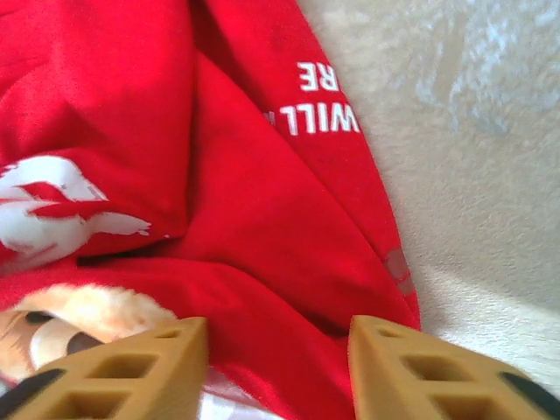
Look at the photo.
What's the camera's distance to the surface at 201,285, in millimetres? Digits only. 98
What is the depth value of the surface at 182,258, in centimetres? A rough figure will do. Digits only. 11
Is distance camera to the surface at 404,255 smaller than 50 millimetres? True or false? False.
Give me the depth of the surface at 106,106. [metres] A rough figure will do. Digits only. 0.11
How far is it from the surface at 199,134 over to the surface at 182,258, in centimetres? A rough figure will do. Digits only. 4
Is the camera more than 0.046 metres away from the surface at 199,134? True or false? True.
